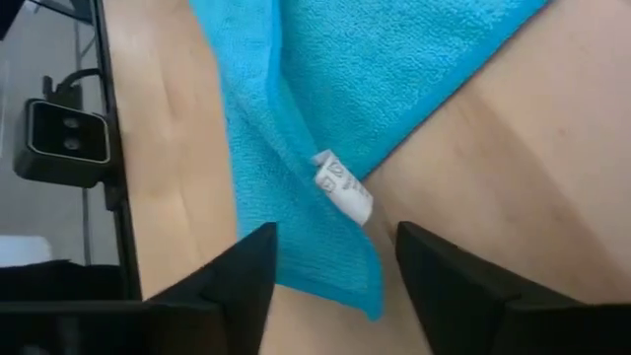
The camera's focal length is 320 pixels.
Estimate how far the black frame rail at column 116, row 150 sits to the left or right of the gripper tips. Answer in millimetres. Left by 151 millimetres.
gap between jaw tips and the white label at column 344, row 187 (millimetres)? 15 millimetres.
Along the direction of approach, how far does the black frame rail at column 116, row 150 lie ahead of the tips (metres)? 0.120 metres.
